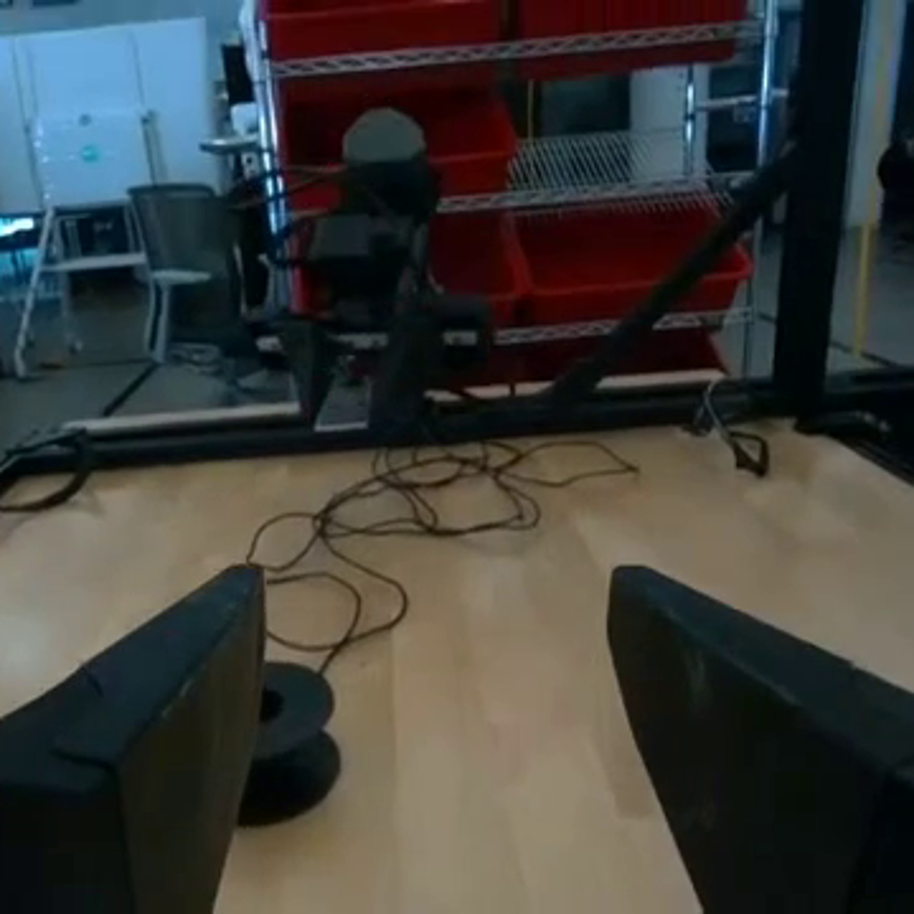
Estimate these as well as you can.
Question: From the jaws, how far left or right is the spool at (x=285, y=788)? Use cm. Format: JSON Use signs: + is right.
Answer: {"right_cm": -4.8}

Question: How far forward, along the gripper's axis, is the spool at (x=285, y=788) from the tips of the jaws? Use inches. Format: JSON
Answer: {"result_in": 7.0}

